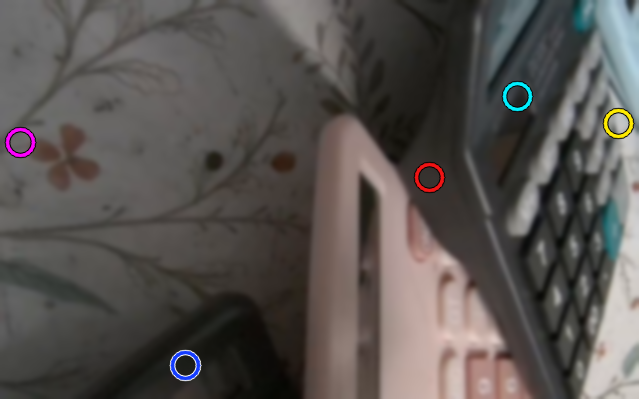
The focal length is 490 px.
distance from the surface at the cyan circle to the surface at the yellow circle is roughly 0.144 m
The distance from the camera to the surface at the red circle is 0.124 m.
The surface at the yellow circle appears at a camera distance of 0.245 m.
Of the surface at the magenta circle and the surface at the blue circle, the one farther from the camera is the surface at the magenta circle.
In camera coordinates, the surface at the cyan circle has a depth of 0.135 m.
